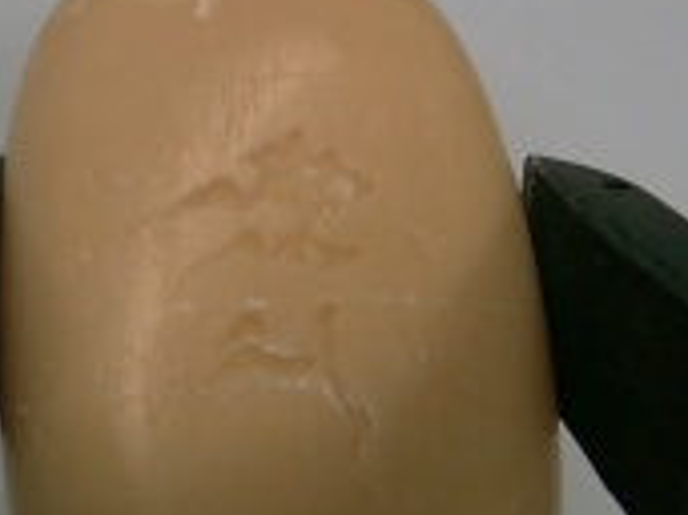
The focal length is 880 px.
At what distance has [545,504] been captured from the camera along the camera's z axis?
90mm

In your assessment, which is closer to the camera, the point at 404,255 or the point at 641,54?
the point at 404,255

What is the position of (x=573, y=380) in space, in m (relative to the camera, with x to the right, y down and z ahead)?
(0.022, 0.012, 0.094)

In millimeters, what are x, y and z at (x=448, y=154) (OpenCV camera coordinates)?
(10, -10, 90)

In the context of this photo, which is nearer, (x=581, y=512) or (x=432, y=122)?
(x=432, y=122)

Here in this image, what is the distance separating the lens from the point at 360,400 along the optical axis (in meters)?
0.08

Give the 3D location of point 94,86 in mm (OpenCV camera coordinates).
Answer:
(-25, -17, 84)

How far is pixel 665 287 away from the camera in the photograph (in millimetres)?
80

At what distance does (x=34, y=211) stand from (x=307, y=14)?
0.113 feet

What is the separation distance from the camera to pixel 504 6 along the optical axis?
0.19 meters

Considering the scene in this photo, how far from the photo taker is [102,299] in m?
0.08

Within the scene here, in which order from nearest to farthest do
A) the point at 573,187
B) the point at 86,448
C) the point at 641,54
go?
1. the point at 86,448
2. the point at 573,187
3. the point at 641,54

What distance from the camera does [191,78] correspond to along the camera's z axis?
0.275 ft

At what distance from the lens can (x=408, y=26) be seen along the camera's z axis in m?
0.10

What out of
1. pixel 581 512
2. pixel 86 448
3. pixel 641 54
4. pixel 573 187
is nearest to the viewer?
pixel 86 448

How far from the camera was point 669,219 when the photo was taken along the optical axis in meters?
0.09

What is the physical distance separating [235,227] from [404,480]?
0.03 metres

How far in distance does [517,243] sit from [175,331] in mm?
37

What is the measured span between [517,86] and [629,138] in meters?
0.02

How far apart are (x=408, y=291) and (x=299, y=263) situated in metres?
0.01

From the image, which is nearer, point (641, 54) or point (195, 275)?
point (195, 275)

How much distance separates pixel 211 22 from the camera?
87 millimetres

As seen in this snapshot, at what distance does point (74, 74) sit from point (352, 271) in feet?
0.11
